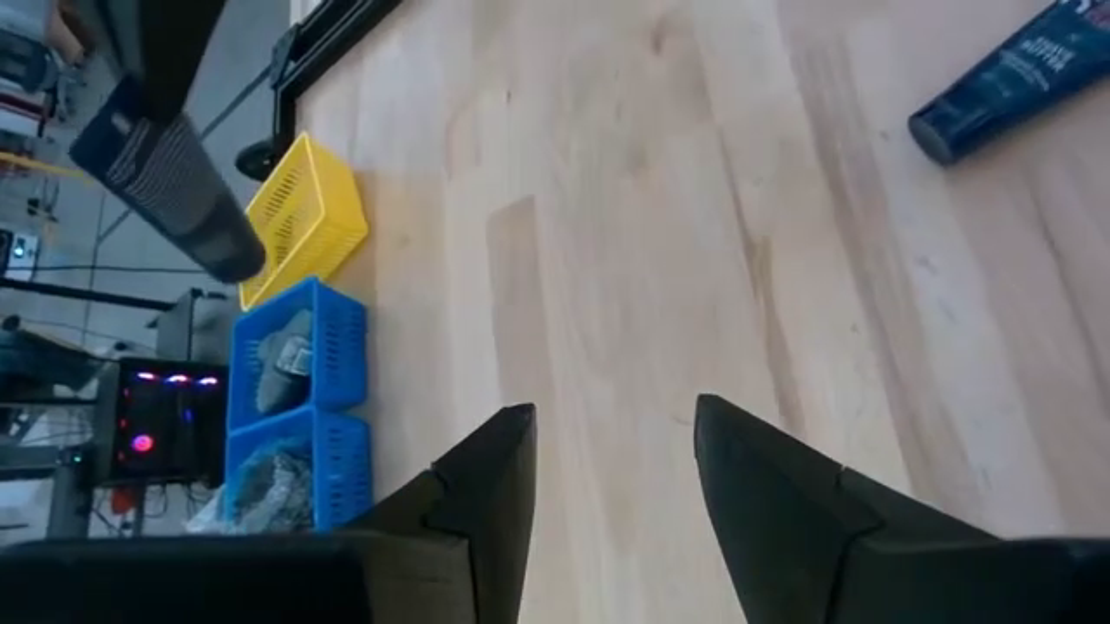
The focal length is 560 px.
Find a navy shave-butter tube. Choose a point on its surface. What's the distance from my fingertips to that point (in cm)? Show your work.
Where the fingertips would meet: at (611, 415), depth ≈ 11.0 cm
Navy shave-butter tube: at (1050, 61), depth ≈ 21.8 cm
Forward = object depth - fingertip depth = 21.8 - 11.0 = 10.8 cm
Right of the fingertips ≈ 18.2 cm
Down from the fingertips ≈ -12.0 cm
Straight-line distance = sqrt(forward^2 + right^2 + down^2) = sqrt(10.8^2 + 18.2^2 + (-12.0)^2) = 24.3 cm
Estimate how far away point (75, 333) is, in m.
3.23
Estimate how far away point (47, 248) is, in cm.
441.4
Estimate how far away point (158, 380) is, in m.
2.24
